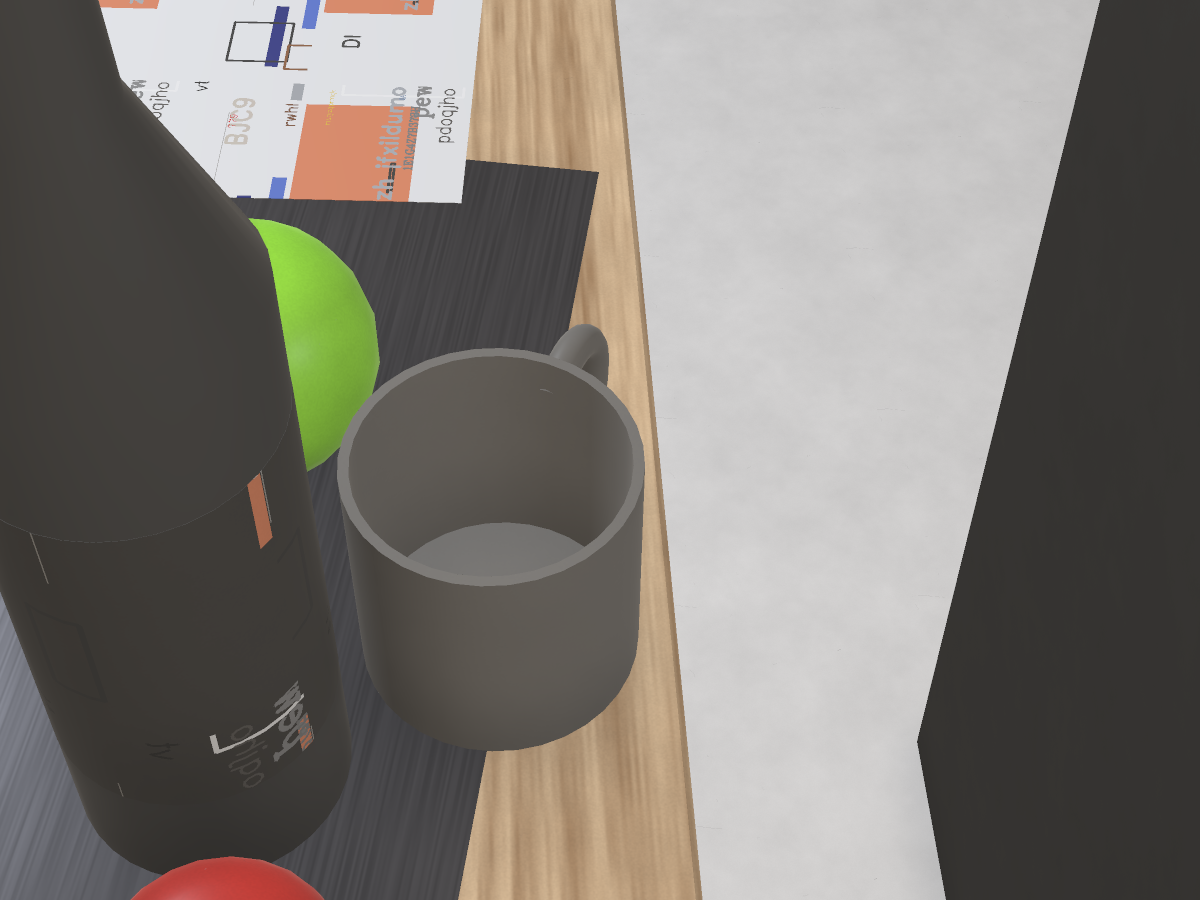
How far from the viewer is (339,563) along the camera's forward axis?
60.0 cm

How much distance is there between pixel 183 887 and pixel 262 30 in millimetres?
394

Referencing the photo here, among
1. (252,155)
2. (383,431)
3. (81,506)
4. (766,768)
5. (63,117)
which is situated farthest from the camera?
(766,768)

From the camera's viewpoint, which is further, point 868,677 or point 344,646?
point 868,677

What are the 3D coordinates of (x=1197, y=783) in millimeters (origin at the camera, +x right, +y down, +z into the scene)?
(267, 149, 888)

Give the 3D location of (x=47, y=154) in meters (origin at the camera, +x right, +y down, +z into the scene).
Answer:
(-0.101, -0.054, 0.364)

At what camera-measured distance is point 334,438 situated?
59.1 centimetres

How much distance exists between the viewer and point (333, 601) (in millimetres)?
591

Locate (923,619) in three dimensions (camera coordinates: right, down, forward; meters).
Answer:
(0.261, 0.137, 1.600)

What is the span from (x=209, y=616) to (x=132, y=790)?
0.08 metres

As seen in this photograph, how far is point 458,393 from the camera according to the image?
557 millimetres

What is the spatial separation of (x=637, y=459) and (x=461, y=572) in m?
0.09

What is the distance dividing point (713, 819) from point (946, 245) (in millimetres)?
657

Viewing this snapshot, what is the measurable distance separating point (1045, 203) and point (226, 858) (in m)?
1.56

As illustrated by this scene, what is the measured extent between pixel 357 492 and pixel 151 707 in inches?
3.82

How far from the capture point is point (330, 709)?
52.1 centimetres

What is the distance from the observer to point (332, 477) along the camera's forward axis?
62.1cm

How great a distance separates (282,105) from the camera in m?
0.73

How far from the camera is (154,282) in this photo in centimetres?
38.4

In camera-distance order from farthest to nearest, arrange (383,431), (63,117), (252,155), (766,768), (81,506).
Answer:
(766,768) → (252,155) → (383,431) → (81,506) → (63,117)

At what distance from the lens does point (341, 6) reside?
771mm

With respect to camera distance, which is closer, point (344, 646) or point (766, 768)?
point (344, 646)
